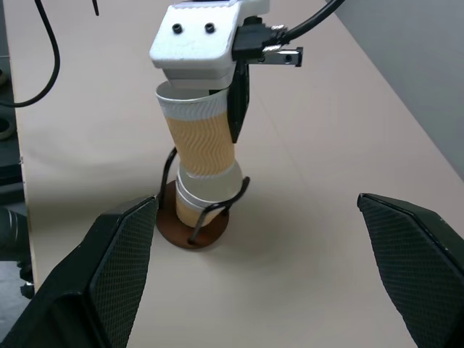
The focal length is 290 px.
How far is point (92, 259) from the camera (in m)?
0.063
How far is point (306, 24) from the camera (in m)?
0.174
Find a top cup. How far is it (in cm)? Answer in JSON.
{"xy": [196, 114], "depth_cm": 22.1}
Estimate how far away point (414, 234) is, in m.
0.073
